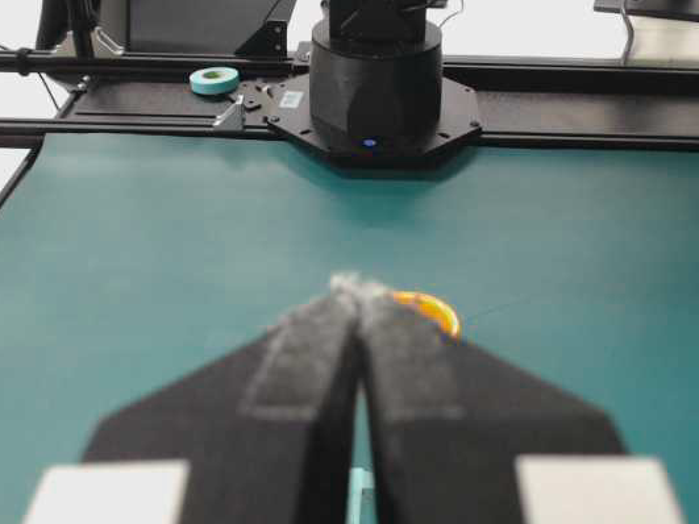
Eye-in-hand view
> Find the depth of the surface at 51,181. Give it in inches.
roughly 19.4 in
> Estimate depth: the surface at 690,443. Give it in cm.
roughly 32.7 cm
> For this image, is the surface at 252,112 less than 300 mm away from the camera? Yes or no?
no
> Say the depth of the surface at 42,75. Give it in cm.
roughly 59.4 cm
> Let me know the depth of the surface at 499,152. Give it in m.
roughly 0.528 m
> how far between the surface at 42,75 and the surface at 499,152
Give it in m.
roughly 0.316 m
